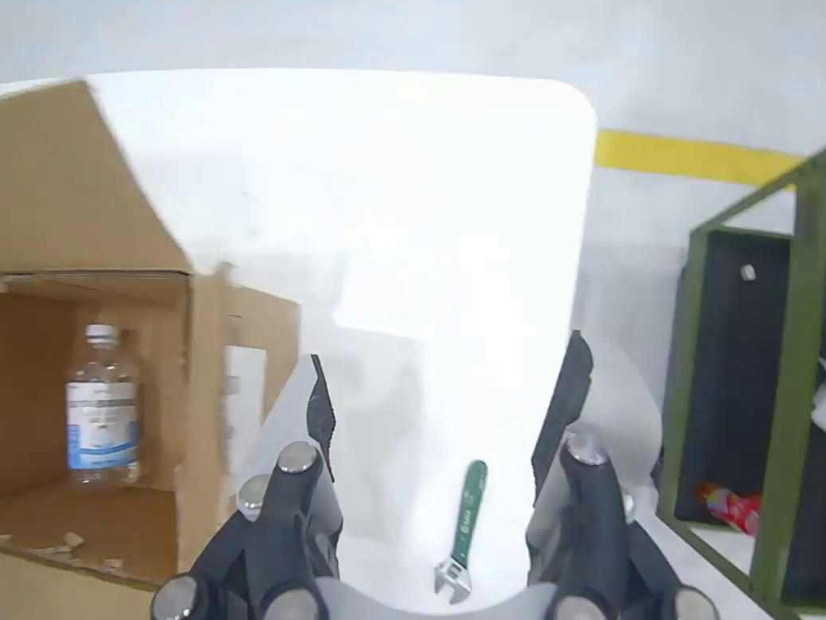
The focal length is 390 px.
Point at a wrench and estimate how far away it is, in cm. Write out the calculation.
Position in the image: (461, 529)
Opposite edges: (451, 589), (469, 465)
Size in the image = √((469 − 451)² + (589 − 465)²) = 125 px
Physical size ≈ 13.4 cm
Depth = focal length × physical size ÷ size in the image = 390 × 13.4 ÷ 125 = 41.8 cm
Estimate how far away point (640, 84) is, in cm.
97.7
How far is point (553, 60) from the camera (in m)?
1.00
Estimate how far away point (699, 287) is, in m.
0.83
